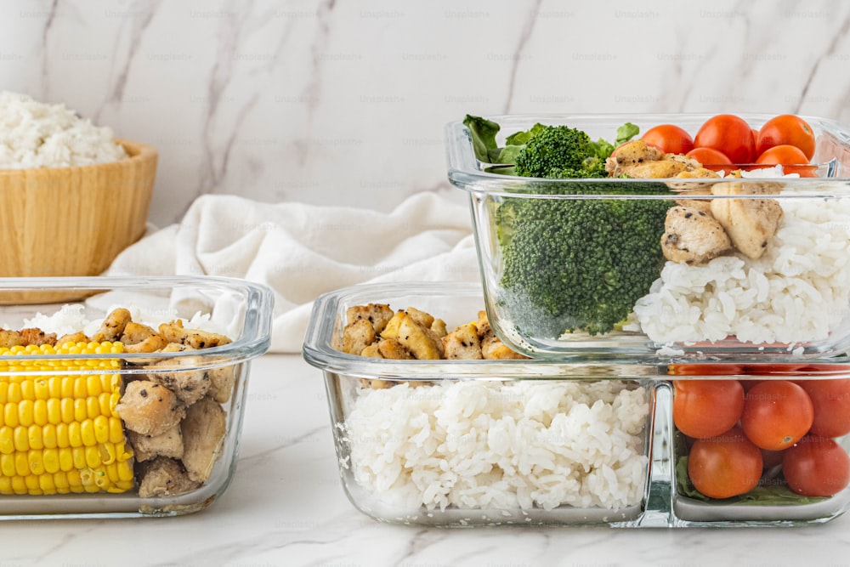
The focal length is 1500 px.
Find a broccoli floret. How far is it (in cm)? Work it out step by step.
Pixel: (579, 256)
Edge pixels: (502, 300), (669, 203)
Span in the image = sqrt((669 - 502)^2 + (300 - 203)^2) = 193 px
True span ≈ 7.2 cm
Distance from the camera = focal length * true span / span in the image = 1500 * 7.2 / 193 = 56.0 cm
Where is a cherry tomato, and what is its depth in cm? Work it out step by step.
Pixel: (724, 465)
Edge pixels: (688, 471), (761, 458)
Span in the image = sqrt((761 - 688)^2 + (471 - 458)^2) = 74 px
True span ≈ 2.9 cm
Distance from the camera = focal length * true span / span in the image = 1500 * 2.9 / 74 = 58.8 cm
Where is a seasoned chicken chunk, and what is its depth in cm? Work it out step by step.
Pixel: (202, 437)
Edge pixels: (195, 479), (208, 398)
Span in the image = sqrt((208 - 195)^2 + (479 - 398)^2) = 82 px
True span ≈ 3.2 cm
Distance from the camera = focal length * true span / span in the image = 1500 * 3.2 / 82 = 58.5 cm
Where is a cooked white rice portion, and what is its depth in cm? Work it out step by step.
Pixel: (500, 444)
Edge pixels: (352, 444), (643, 444)
Span in the image = 643 - 352 = 291 px
True span ≈ 11.2 cm
Distance from the camera = focal length * true span / span in the image = 1500 * 11.2 / 291 = 57.7 cm
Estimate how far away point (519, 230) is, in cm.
56.4
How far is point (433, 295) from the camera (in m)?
0.69
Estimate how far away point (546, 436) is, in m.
0.58
